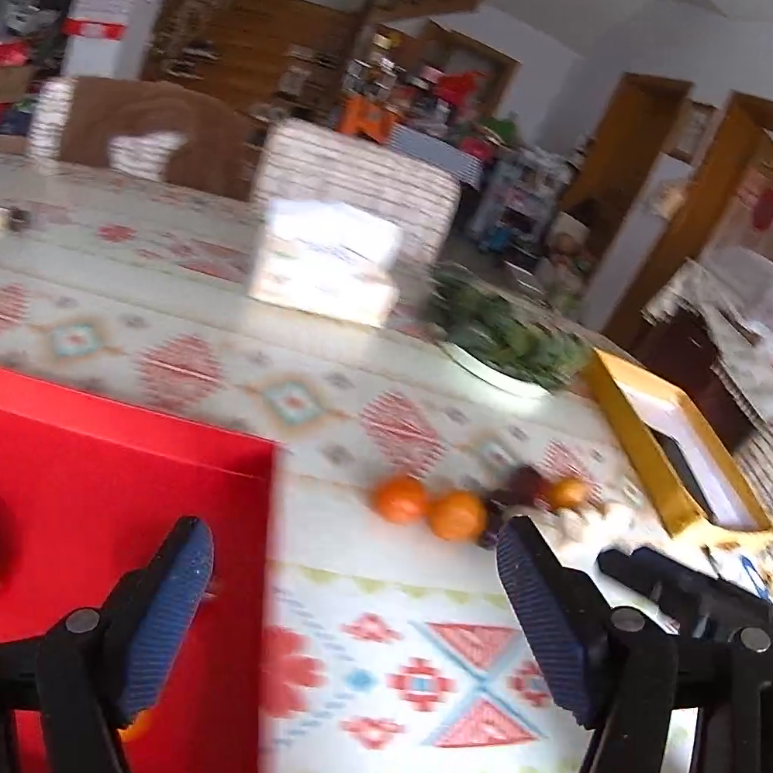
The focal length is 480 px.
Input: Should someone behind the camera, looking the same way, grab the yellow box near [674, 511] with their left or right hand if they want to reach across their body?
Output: left
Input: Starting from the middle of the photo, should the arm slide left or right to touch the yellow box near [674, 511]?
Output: right
